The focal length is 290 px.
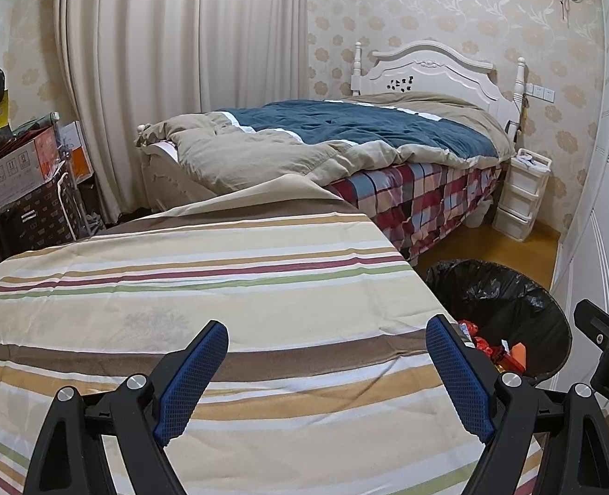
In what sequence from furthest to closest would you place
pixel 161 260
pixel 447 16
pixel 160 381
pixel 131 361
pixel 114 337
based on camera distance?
pixel 447 16 → pixel 161 260 → pixel 114 337 → pixel 131 361 → pixel 160 381

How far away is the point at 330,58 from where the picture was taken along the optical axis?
232.9cm

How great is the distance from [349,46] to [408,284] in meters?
2.736

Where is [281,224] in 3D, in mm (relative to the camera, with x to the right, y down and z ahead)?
(-33, -34, 418)

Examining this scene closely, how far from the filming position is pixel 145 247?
37.3 cm

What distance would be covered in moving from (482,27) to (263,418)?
245.7 cm

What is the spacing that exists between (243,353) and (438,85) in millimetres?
2336

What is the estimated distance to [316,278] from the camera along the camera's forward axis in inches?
12.44

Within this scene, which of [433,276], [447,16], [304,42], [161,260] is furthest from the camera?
[304,42]

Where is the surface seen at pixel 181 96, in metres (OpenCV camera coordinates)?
(-0.877, -1.043, 1.662)

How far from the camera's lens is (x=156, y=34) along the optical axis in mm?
1296

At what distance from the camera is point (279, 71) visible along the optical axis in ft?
6.833

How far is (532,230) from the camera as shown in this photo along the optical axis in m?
1.627

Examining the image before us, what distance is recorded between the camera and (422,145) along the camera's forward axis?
743mm

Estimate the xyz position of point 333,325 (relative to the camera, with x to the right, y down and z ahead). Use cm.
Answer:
(2.7, 7.3, 25.8)

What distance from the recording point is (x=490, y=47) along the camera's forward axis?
1.350m

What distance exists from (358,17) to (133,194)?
8.208ft

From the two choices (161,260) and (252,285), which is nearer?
(252,285)

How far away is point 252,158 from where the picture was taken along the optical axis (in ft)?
1.891

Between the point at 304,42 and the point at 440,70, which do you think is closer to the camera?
the point at 440,70

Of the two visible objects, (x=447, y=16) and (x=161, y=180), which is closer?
(x=161, y=180)

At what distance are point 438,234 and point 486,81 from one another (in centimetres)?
144.6

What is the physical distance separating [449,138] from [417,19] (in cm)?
158.7
